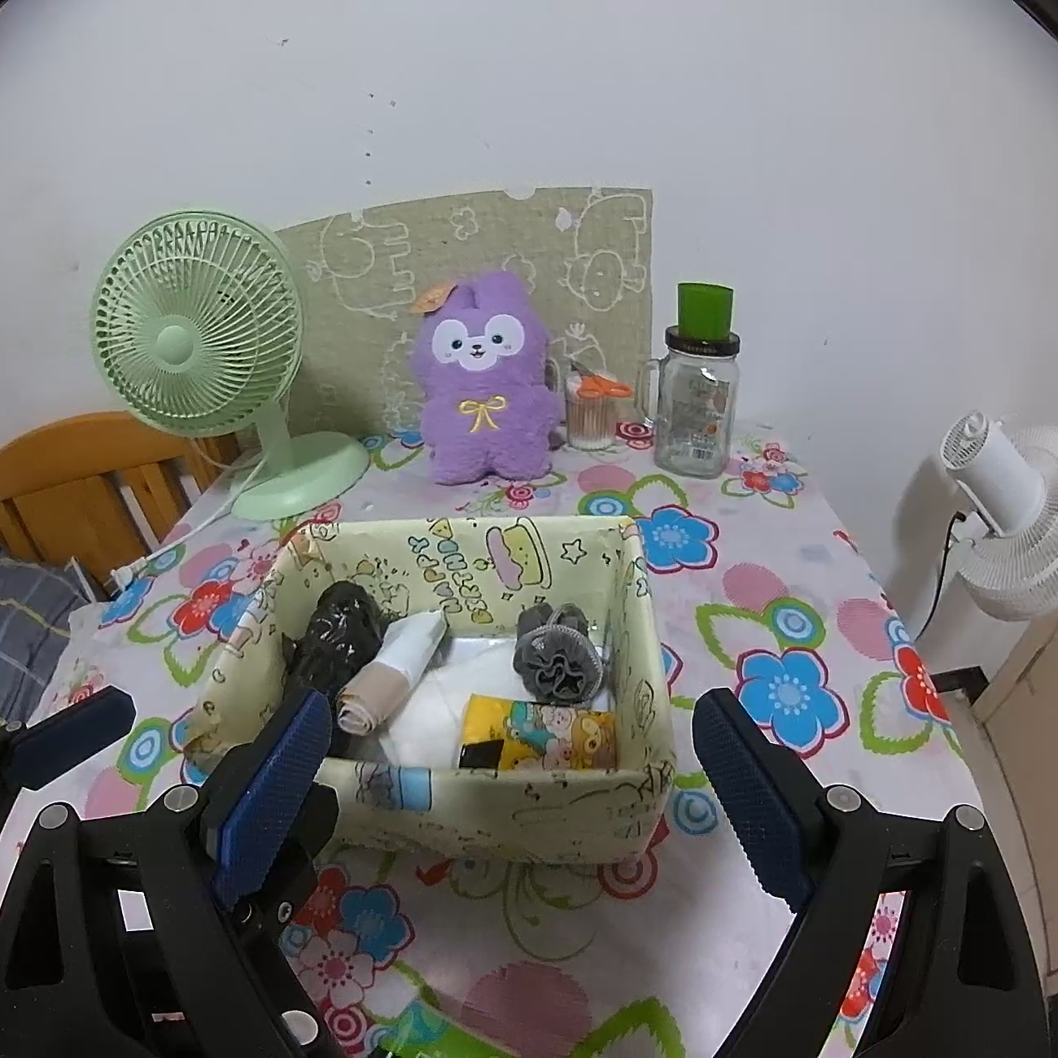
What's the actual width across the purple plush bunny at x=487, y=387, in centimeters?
around 12.4 centimeters

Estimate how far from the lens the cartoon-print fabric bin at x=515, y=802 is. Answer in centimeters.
around 15.2 centimeters

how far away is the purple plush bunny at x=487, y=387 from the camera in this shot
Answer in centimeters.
around 45.2 centimeters

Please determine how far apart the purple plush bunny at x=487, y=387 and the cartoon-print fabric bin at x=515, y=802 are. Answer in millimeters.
around 385 millimeters

